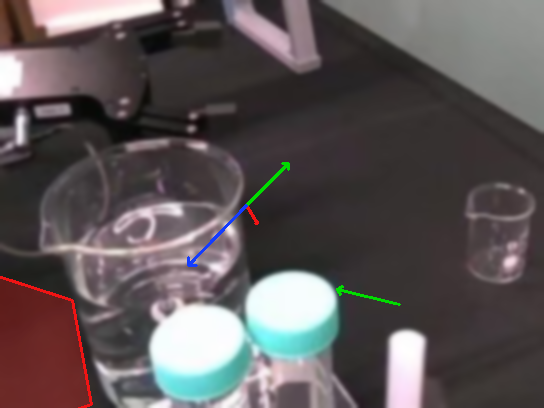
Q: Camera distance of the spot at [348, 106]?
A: About 65.6cm
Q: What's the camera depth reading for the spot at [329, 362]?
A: About 28.8cm
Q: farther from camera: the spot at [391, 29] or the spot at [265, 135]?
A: The spot at [391, 29]
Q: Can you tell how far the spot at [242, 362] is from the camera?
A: About 26.5cm
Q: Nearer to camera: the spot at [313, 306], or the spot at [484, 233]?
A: The spot at [313, 306]
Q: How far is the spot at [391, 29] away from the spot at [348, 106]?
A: About 68.2cm
